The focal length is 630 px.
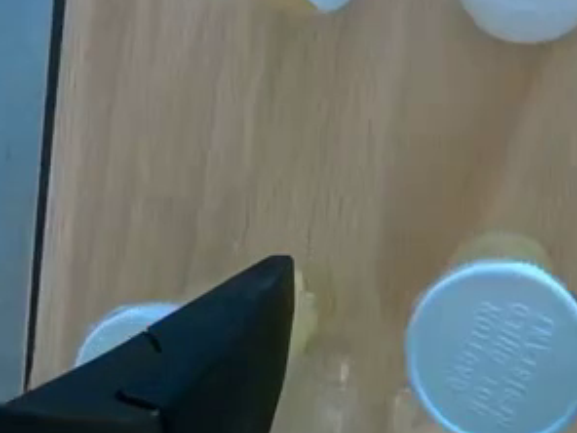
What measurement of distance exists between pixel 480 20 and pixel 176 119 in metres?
0.080

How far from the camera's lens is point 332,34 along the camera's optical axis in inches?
5.90

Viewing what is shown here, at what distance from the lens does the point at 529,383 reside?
0.086 meters

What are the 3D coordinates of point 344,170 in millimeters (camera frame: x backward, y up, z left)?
(-153, 11, -14)

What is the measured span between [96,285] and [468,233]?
101 millimetres

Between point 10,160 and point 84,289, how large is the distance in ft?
3.915

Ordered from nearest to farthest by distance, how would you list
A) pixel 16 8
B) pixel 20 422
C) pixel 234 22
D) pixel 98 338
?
pixel 20 422
pixel 98 338
pixel 234 22
pixel 16 8

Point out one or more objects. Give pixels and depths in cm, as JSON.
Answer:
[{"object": "white cap", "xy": [498, 354], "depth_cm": 8.7}]

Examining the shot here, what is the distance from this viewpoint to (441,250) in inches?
5.78

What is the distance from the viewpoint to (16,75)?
125.2 cm

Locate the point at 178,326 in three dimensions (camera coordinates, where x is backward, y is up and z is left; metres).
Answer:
(-0.081, -0.013, 0.013)

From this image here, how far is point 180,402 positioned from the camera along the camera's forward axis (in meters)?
0.064

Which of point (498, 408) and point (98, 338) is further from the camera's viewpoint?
point (98, 338)

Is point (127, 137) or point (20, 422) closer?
point (20, 422)

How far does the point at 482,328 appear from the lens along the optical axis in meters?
0.087

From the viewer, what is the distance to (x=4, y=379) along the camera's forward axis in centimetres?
133.0

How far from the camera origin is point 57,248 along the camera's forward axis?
0.600 feet

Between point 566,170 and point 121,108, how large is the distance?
0.370 feet
